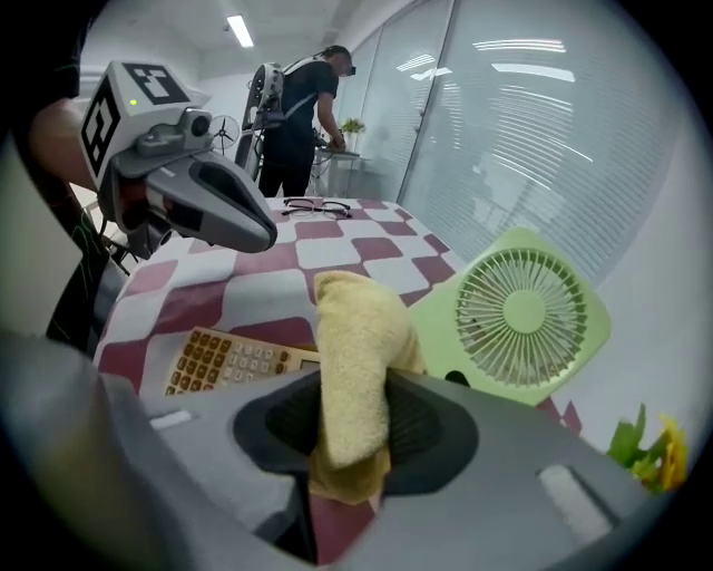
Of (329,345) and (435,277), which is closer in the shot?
(329,345)

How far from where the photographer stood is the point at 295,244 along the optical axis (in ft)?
0.775

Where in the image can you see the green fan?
(524, 318)

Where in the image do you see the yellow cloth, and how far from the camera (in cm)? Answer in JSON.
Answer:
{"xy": [351, 335], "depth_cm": 9.4}

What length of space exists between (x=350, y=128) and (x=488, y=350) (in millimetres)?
1807

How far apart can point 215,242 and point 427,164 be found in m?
1.058

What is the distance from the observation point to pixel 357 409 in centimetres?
7.3

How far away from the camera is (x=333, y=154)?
1.159m

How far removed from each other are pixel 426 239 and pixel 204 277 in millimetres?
383

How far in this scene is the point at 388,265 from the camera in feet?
0.795

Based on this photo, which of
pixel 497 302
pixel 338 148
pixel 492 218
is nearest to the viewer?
pixel 497 302

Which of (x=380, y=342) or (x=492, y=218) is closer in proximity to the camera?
(x=380, y=342)

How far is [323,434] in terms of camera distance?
7.2cm

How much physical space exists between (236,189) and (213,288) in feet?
0.368

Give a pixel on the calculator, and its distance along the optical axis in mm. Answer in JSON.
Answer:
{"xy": [234, 359], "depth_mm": 101}

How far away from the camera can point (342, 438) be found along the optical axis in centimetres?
6.5

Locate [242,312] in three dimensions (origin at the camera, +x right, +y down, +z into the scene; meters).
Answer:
(-0.114, 0.028, 0.144)

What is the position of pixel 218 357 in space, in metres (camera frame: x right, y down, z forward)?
(-0.104, 0.054, 0.098)

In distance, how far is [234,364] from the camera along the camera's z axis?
0.324 feet

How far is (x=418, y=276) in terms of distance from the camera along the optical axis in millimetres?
240
